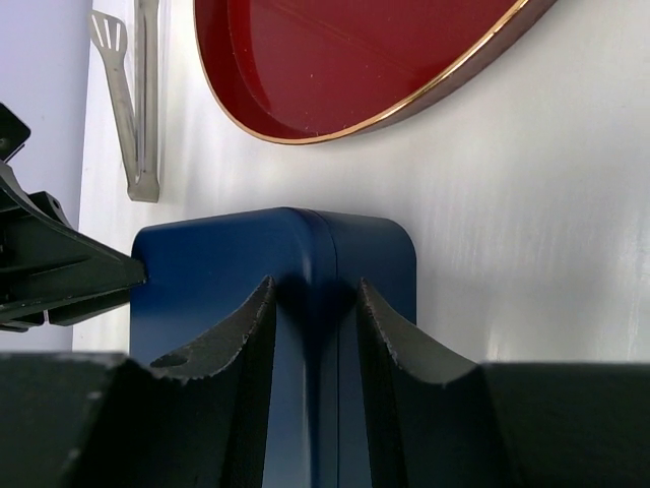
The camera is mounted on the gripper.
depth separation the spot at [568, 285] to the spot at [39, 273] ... 10 cm
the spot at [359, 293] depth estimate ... 14 cm
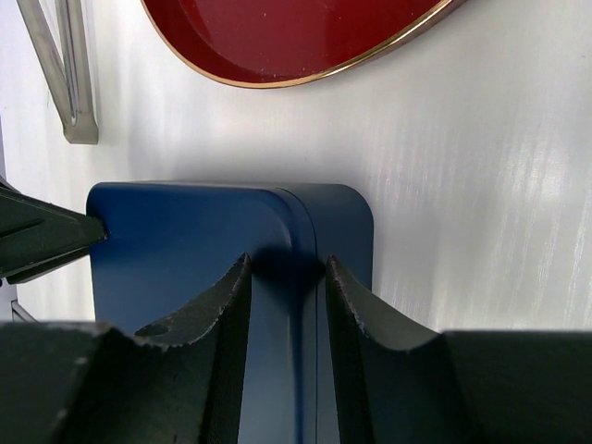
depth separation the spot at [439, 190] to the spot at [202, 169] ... 9 cm
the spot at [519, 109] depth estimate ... 13 cm
